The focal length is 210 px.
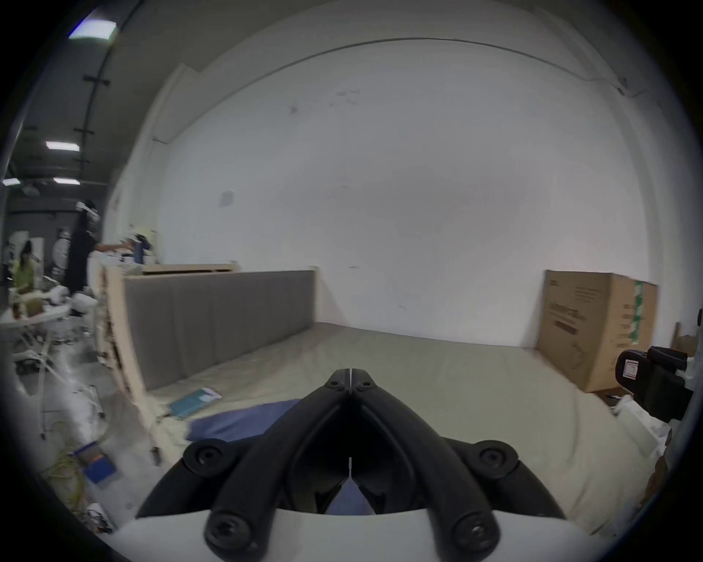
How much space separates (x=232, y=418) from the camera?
39.9cm

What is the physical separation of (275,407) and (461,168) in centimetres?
150.6

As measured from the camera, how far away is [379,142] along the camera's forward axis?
1222 mm

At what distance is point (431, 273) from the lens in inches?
46.75

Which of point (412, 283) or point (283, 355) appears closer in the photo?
point (283, 355)

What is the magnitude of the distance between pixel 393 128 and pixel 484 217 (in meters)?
0.860

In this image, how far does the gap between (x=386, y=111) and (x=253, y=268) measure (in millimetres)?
1647

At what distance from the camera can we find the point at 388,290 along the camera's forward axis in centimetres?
128.5

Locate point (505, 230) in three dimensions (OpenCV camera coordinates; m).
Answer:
(0.924, -0.308, 1.006)

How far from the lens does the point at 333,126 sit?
1.324 m

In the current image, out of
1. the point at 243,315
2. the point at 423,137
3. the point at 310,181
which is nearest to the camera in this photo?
the point at 243,315

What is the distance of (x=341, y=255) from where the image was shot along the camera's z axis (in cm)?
137.4

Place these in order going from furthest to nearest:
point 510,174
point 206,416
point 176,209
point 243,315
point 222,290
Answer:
point 176,209, point 510,174, point 243,315, point 222,290, point 206,416

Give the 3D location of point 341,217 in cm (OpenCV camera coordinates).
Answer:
(-7.0, -43.3, 135.6)

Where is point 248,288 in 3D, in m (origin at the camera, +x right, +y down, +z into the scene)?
(-0.441, 0.030, 0.822)

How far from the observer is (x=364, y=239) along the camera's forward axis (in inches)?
51.73

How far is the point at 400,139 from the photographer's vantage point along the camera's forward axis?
46.25 inches

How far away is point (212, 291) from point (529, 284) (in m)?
1.624

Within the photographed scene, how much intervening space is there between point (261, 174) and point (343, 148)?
0.781 m

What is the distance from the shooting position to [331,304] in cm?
142.0

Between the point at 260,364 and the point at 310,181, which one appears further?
the point at 310,181

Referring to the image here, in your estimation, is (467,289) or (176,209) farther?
(176,209)

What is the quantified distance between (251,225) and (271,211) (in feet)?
0.819
